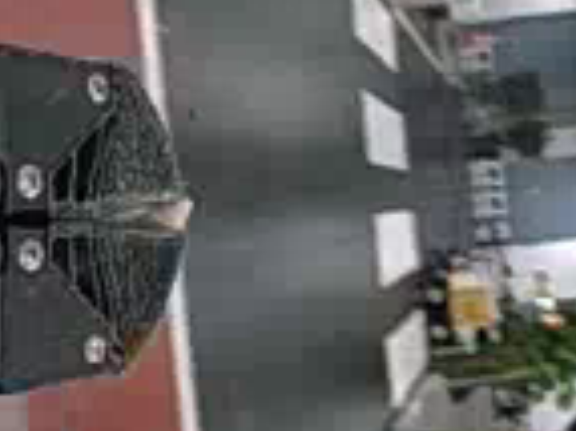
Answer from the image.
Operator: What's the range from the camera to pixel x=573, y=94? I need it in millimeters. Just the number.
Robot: 10914
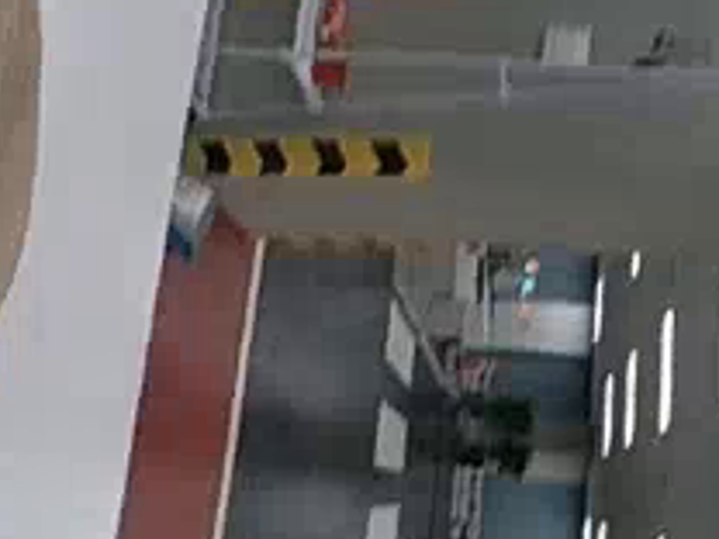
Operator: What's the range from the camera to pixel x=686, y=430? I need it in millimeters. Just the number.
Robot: 7518
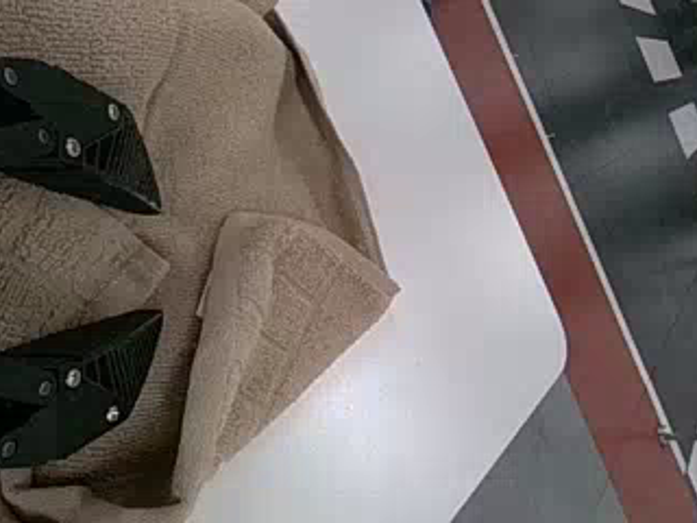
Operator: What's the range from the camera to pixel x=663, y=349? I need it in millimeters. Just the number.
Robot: 3226
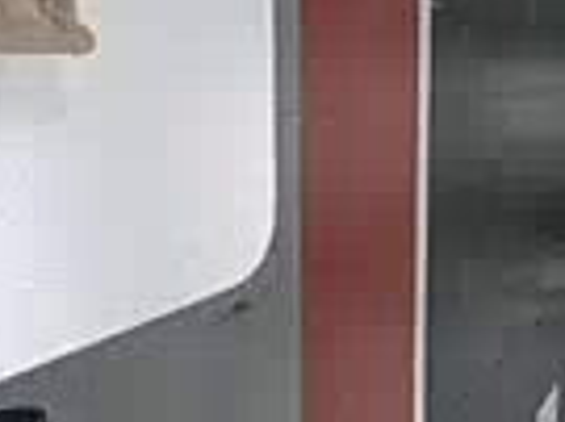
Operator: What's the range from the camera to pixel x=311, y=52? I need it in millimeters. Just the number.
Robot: 2326
